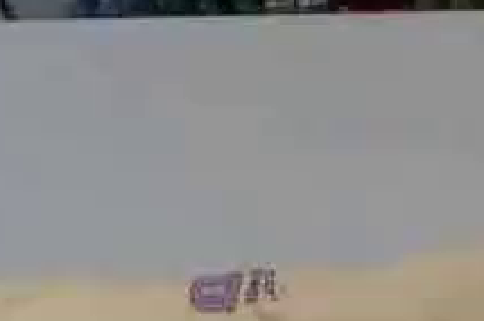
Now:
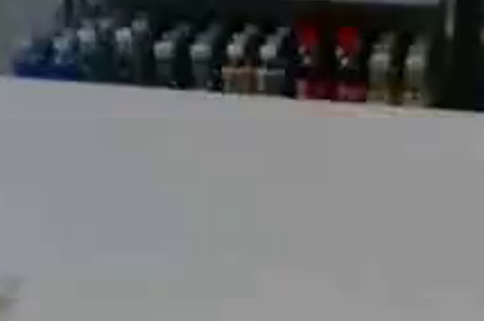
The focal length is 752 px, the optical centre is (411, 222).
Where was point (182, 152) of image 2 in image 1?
[238, 74]
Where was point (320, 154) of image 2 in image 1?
[377, 64]
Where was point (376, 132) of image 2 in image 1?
[432, 38]
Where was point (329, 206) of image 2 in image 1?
[392, 114]
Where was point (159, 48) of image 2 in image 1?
out of view
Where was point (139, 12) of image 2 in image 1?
out of view
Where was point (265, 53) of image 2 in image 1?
out of view
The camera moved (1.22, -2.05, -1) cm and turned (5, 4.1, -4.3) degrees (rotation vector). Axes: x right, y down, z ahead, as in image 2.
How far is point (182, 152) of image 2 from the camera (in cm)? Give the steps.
In image 1: (238, 74)
Lens distortion: small
Corrected for the turn = (238, 74) rotated by (-5, -4.1, 4.3) degrees = (192, 124)
Parallax in y = 124 - 152 = -28 px
Pixels from centre = 124 - 222 = -98 px
Depth = (focal length * move down - pixels from centre * move ahead) / parallax = (752 * (-2.05) - (-98) * (-1)) / (-28) = (-1541.6 - 98) / (-28) = -1639.6 / (-28) = 58.6 cm
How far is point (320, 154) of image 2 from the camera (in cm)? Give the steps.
In image 1: (377, 64)
Lens distortion: small
Corrected for the turn = (377, 64) rotated by (-5, -4.1, 4.3) degrees = (333, 127)
Parallax in y = 127 - 154 = -27 px
Pixels from centre = 127 - 222 = -95 px
Depth = (focal length * move down - pixels from centre * move ahead) / parallax = (752 * (-2.05) - (-95) * (-1)) / (-27) = (-1541.6 - 95) / (-27) = -1636.6 / (-27) = 60.6 cm
